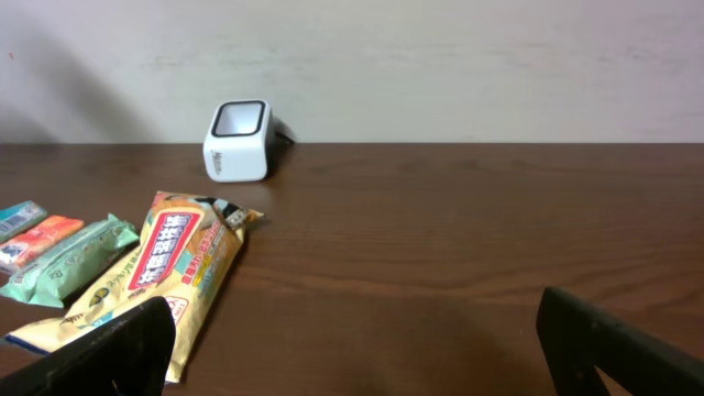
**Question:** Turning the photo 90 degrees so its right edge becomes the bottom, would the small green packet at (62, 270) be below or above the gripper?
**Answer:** above

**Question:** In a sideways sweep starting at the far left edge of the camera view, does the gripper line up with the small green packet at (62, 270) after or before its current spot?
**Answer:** before

